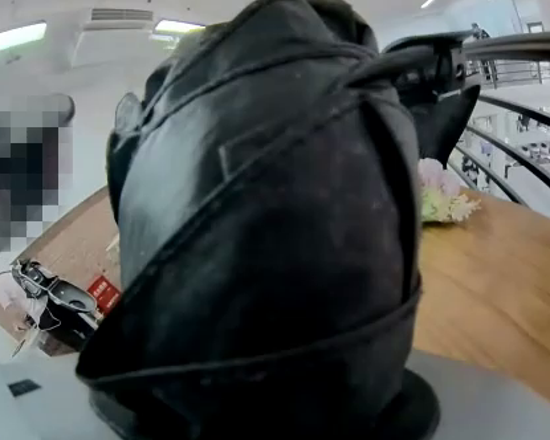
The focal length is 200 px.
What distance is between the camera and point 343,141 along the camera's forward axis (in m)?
0.079

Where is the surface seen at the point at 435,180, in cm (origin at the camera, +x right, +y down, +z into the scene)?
(23.4, -5.8, 24.9)

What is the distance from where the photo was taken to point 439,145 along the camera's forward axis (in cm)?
54.0

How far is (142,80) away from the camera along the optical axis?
2699 mm

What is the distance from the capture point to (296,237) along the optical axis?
74mm

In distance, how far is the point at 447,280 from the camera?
0.659 feet

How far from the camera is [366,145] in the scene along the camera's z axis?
8.2cm

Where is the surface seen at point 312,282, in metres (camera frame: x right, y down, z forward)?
(0.014, 0.024, 0.073)

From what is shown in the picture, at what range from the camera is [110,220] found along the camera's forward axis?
7.606ft

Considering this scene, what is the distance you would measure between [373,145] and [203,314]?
0.105m

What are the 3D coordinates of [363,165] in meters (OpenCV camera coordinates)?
(0.038, -0.023, 0.080)

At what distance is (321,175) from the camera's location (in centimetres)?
7.6

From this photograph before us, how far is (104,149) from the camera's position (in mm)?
2269
